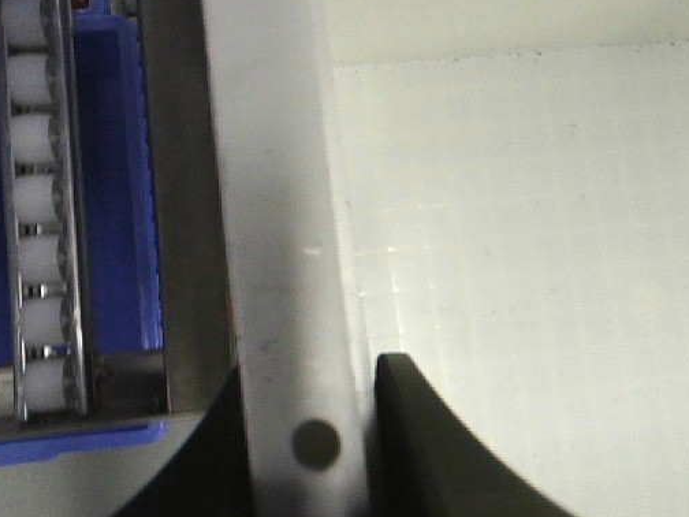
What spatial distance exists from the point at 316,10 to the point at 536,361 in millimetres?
255

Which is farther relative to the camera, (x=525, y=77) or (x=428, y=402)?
(x=525, y=77)

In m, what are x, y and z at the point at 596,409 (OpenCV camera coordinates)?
(0.115, 0.069, 0.318)

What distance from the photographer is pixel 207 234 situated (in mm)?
349

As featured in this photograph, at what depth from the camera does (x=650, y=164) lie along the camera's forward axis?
0.333 m

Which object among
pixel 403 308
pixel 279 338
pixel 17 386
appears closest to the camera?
pixel 279 338

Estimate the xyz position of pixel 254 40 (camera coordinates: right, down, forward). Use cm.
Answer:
(-1.2, -3.0, 9.1)

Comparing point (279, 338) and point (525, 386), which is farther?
point (525, 386)

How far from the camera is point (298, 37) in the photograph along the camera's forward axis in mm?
92

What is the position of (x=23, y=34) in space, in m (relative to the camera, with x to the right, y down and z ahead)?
(-0.185, -0.129, 0.381)

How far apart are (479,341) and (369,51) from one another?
139 mm

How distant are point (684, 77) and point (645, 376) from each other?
14.8 cm

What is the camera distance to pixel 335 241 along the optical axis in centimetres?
9.0

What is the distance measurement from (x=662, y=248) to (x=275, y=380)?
29.1cm

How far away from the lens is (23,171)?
0.381 m

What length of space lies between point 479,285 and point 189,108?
17.6cm

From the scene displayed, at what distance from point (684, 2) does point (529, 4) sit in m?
0.075

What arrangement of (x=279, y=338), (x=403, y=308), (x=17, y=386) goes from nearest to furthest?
1. (x=279, y=338)
2. (x=403, y=308)
3. (x=17, y=386)

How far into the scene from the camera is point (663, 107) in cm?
33.6

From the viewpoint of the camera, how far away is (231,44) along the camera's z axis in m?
0.091

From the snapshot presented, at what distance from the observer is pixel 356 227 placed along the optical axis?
1.026ft

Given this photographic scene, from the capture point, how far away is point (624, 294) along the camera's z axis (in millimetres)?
324

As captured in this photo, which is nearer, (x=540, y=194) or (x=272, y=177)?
(x=272, y=177)
